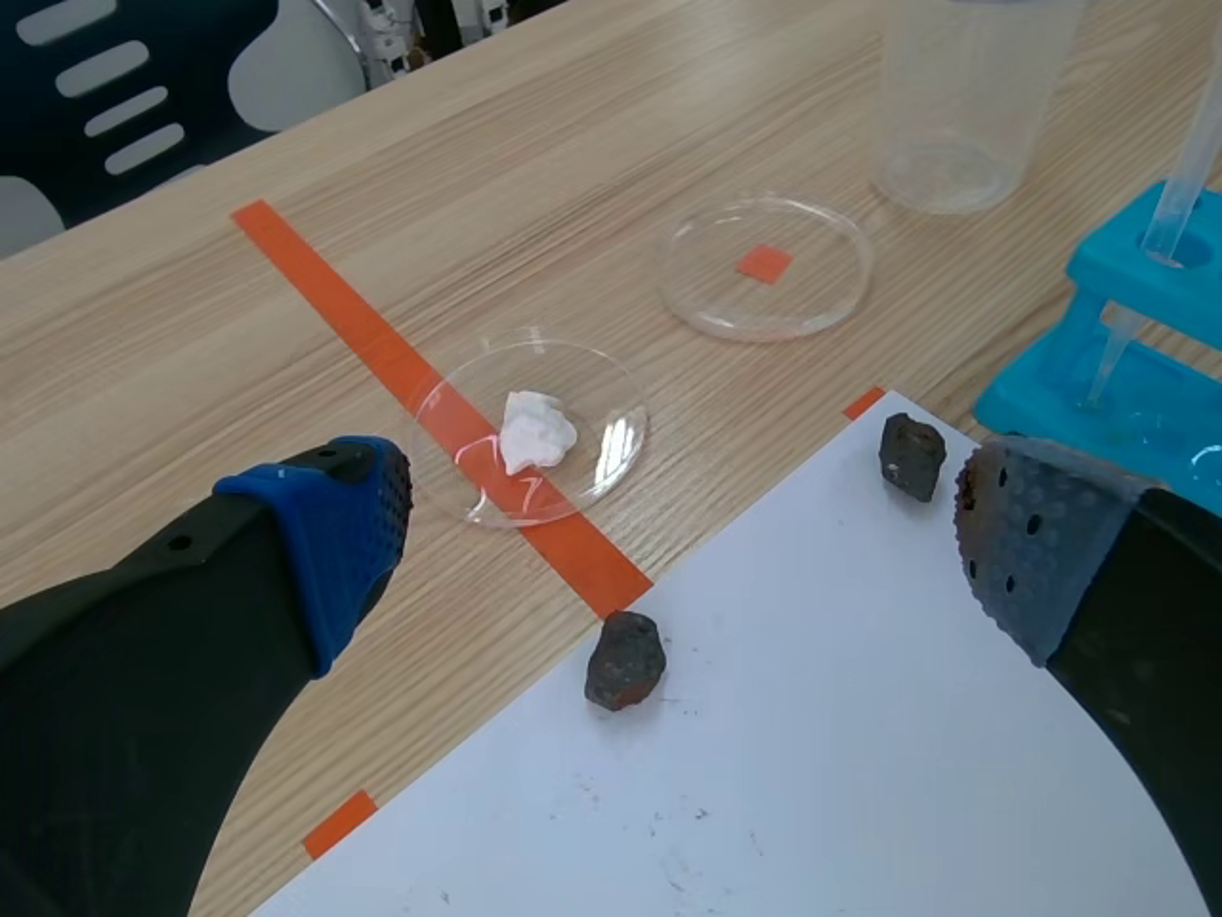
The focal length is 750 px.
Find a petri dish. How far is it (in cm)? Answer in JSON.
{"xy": [770, 266], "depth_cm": 32.4}
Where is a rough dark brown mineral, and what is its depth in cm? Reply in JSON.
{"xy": [625, 667], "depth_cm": 20.1}
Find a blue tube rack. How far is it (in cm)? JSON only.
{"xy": [1156, 419], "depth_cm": 23.8}
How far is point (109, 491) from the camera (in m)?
0.285
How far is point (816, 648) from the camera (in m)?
0.217
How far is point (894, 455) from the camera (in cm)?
24.0
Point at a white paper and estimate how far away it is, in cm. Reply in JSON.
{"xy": [846, 749], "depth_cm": 19.9}
